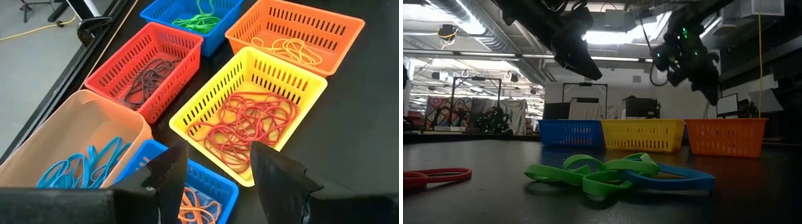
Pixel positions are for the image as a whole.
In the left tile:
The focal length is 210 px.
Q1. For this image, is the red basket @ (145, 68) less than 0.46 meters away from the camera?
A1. yes

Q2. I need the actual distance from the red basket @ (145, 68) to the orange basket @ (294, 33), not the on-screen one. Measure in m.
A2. Just about 0.258 meters.

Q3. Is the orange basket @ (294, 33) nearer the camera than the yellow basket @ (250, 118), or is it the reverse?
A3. That would be the yellow basket.

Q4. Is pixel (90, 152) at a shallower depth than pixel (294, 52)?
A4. yes

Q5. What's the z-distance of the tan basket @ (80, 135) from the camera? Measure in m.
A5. The tan basket @ (80, 135) sits about 0.295 meters away.

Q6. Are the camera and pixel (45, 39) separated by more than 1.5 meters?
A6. yes

